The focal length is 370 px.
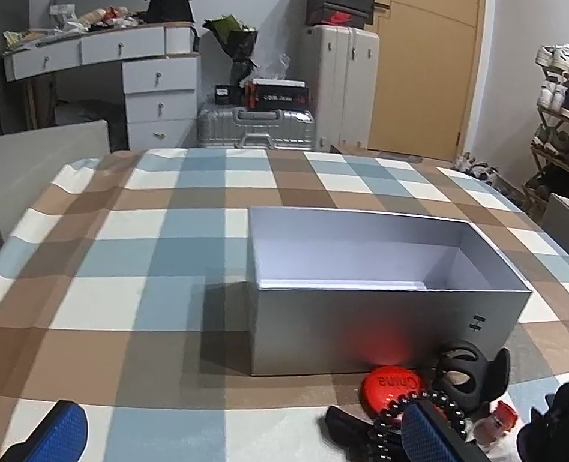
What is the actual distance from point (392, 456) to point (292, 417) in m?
0.06

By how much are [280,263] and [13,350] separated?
0.21 meters

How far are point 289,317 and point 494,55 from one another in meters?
2.62

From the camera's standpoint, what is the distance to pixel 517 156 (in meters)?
1.90

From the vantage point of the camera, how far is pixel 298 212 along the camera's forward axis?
0.26 metres

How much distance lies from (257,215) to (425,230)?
133mm

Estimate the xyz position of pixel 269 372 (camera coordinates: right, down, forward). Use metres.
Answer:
(-0.008, 0.082, 0.203)

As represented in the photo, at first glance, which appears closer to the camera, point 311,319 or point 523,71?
point 311,319

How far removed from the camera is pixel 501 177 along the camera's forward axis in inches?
78.08

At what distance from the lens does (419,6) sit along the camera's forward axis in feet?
6.19

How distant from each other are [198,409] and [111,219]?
0.827 feet

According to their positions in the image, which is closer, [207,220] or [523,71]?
[207,220]

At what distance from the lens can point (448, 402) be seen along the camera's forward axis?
16.1 centimetres

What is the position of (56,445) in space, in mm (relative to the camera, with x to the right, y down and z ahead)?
(-59, 54, 71)

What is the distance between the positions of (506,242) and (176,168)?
1.485 ft

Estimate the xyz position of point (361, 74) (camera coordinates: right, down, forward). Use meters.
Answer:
(0.365, -0.739, 1.600)

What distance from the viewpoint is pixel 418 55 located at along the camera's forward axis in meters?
2.05

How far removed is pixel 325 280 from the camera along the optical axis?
29.0 centimetres

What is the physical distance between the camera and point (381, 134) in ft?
7.53

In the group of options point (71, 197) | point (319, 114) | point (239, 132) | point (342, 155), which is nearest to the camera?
point (71, 197)

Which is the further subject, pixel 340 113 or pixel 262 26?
pixel 262 26

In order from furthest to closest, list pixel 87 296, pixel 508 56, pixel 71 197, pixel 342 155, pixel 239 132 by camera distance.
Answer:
pixel 508 56, pixel 239 132, pixel 342 155, pixel 71 197, pixel 87 296

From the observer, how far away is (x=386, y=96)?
2175 millimetres
